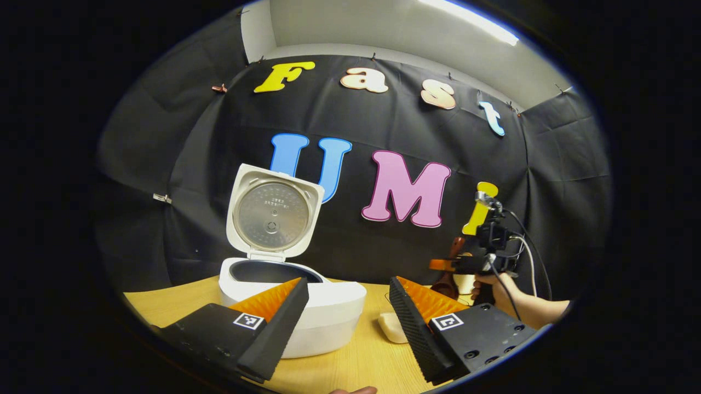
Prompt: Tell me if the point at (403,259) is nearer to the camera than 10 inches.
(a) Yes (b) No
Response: (b) No

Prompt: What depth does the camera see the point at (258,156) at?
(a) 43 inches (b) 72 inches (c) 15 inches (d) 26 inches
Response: (d) 26 inches

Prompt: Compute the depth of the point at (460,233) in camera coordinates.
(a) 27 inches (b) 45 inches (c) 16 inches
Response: (a) 27 inches

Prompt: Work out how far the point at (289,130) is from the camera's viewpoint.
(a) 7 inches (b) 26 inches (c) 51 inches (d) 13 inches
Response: (b) 26 inches

